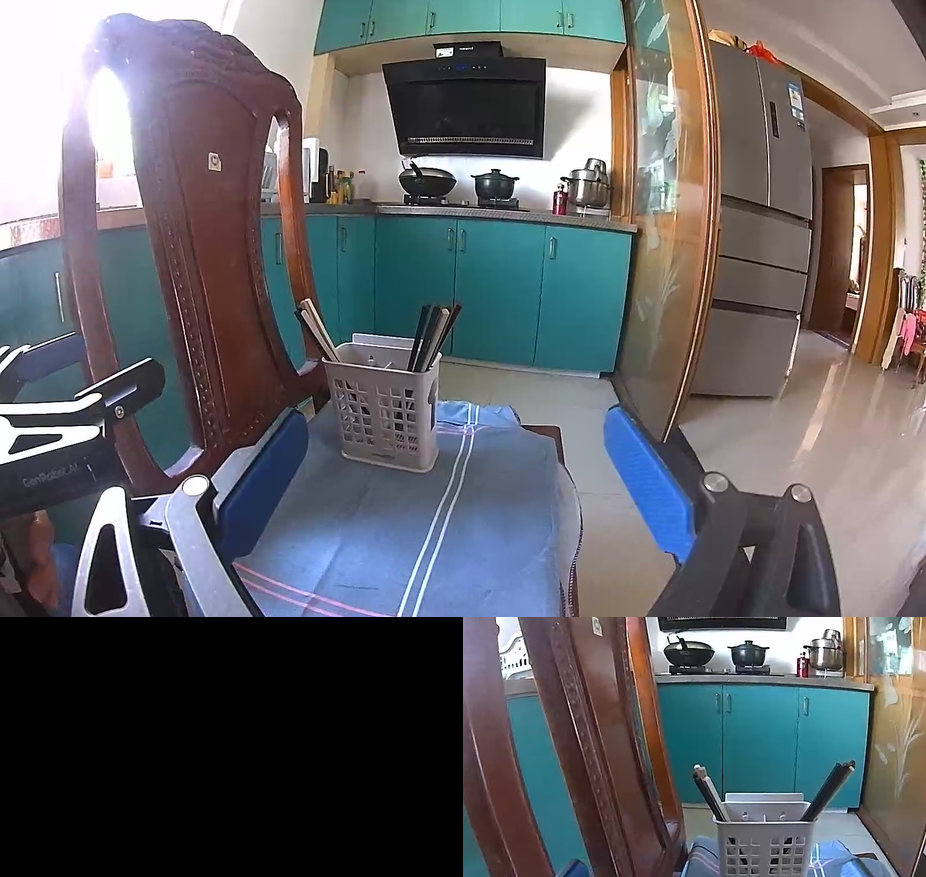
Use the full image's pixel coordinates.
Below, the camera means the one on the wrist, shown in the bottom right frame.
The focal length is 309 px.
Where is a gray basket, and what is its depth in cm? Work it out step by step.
Location: (766, 861)
Endpoints: (719, 850), (810, 850)
Span in pixels = 810 − 719 = 91 px
Actual span ≈ 12.8 cm
Distance from the camera = focal length × actual span / span in pixels = 309 × 12.8 / 91 = 43.5 cm
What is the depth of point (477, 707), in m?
0.124
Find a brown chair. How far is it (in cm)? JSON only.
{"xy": [567, 733], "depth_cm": 23.9}
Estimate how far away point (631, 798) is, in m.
0.351
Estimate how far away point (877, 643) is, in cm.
145.9
